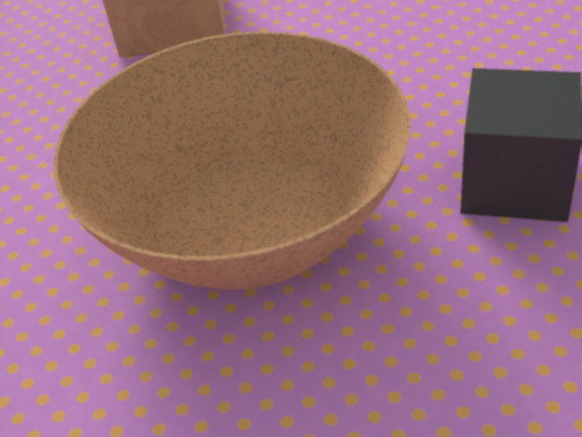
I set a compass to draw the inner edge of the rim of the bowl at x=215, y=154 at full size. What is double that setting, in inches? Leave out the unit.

4

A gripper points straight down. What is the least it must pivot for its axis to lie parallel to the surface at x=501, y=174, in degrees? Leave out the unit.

0

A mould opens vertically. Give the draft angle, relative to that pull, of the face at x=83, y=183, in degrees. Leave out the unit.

28

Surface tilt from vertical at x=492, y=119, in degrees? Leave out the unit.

90

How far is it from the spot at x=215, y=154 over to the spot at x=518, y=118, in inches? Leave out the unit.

4

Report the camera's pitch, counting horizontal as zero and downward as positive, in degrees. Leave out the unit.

44

